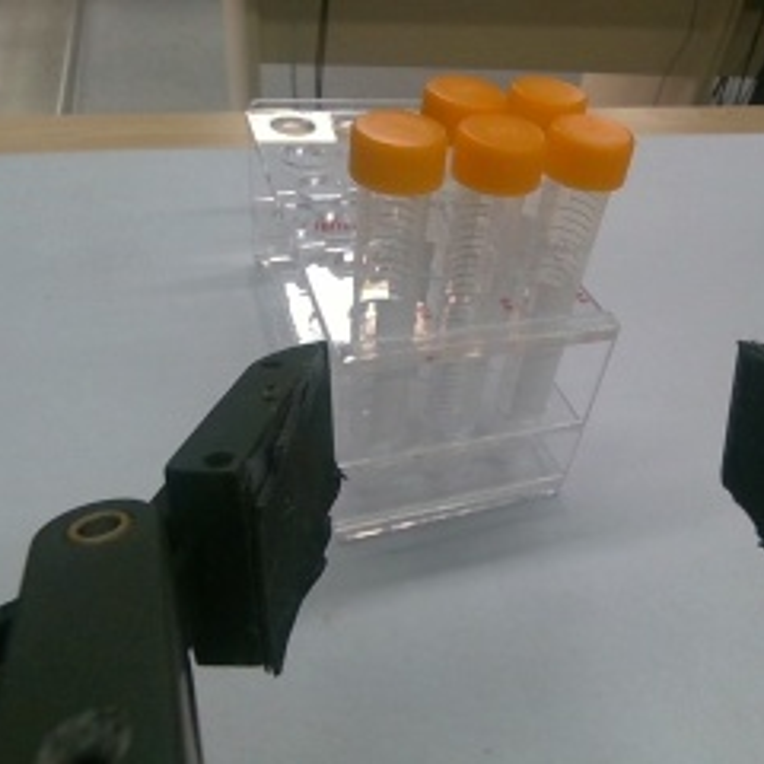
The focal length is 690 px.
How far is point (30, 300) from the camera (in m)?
0.27
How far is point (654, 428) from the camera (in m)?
0.27
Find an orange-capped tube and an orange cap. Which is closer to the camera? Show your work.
Orange-capped tube: pixel (542, 97), depth ≈ 17.5 cm
Orange cap: pixel (399, 138), depth ≈ 14.4 cm
Comparison: 14.4 < 17.5
Answer: orange cap
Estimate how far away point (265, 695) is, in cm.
17.4
